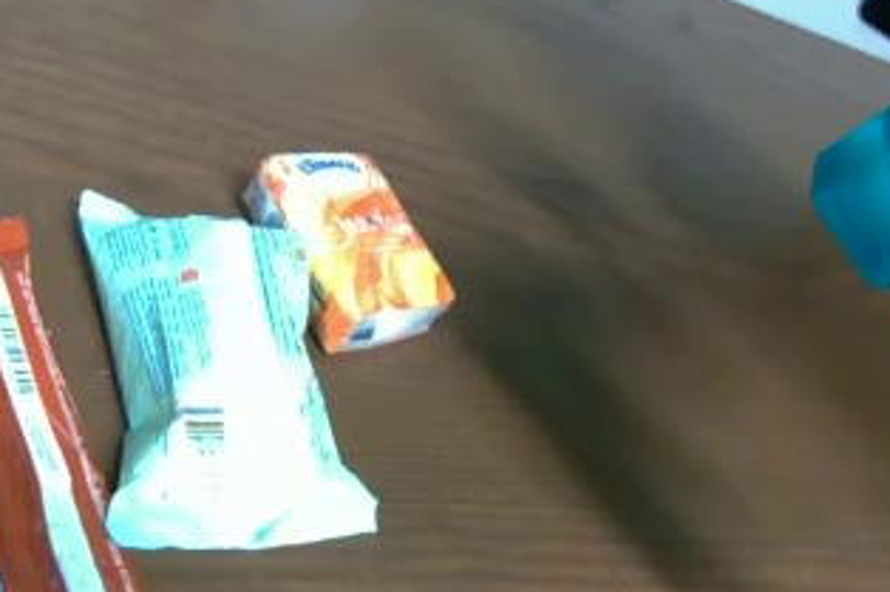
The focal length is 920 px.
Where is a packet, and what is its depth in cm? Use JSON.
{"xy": [239, 482], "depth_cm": 24.9}
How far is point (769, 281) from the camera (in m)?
0.528
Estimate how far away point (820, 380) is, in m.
0.492
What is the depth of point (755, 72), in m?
0.717
